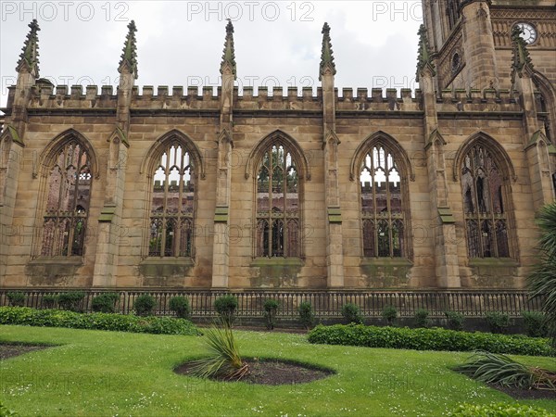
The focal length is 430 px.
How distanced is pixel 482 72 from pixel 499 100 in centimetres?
523

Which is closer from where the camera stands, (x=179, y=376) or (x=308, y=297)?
(x=179, y=376)

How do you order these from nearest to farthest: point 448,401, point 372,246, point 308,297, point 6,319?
1. point 448,401
2. point 6,319
3. point 308,297
4. point 372,246

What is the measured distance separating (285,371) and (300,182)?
13.3m

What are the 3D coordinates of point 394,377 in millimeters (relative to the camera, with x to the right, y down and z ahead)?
(2295, 3337, 8414)

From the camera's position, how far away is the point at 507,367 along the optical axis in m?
8.80

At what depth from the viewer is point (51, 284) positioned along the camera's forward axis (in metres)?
19.7

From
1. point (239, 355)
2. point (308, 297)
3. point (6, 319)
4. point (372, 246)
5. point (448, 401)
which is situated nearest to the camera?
point (448, 401)

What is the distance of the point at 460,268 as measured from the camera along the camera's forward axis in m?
20.4

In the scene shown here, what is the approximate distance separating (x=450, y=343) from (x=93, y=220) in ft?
54.0

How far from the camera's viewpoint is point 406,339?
41.6ft

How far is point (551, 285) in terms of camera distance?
29.0 ft

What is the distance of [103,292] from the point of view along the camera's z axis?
18.6 meters

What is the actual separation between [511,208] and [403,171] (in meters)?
5.62

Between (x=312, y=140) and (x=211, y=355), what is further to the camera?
(x=312, y=140)

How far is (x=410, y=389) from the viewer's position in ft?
25.0

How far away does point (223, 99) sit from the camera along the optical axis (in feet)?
70.6

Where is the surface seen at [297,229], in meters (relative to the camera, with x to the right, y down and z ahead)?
(0.99, 1.04, 21.22)

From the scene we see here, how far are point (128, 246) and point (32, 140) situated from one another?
753cm

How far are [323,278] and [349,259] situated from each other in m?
1.55

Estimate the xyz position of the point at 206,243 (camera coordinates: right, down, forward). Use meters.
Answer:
(-3.45, 1.67, 20.50)

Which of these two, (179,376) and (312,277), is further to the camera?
(312,277)

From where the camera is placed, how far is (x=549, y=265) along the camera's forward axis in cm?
905
